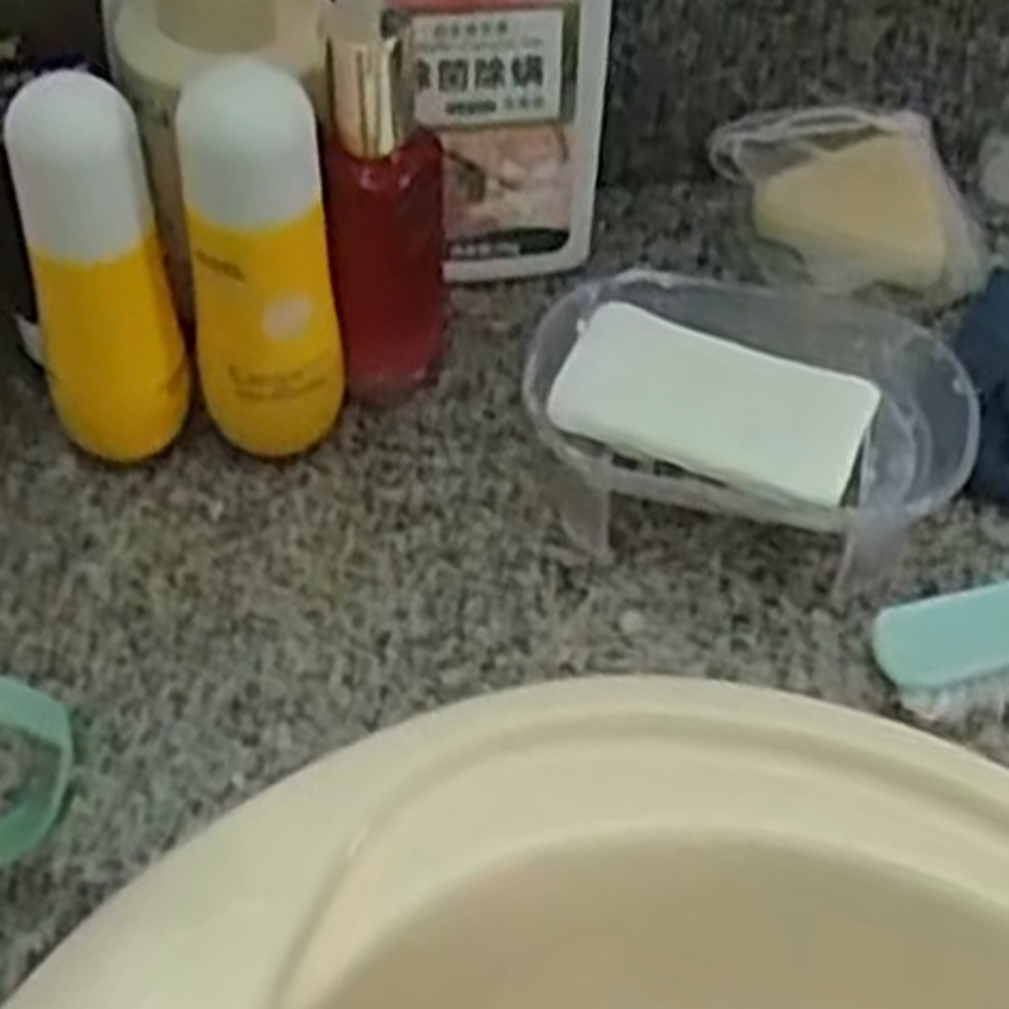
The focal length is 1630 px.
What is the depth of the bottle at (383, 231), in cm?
59.1
